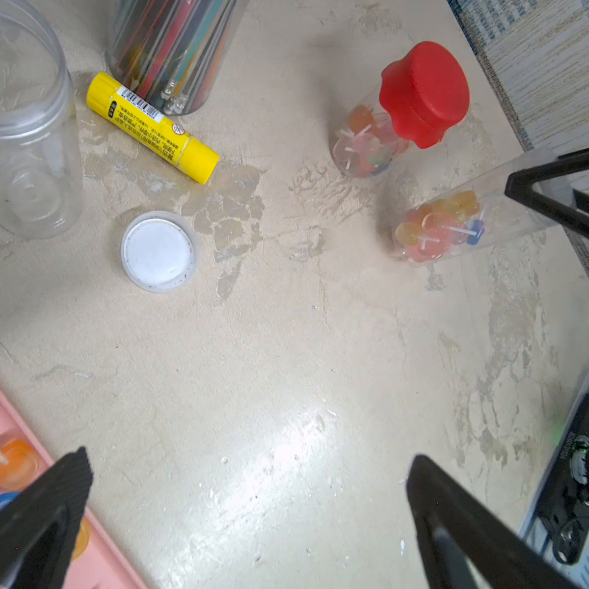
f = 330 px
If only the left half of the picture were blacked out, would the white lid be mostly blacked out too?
Yes
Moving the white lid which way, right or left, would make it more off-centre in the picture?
Left
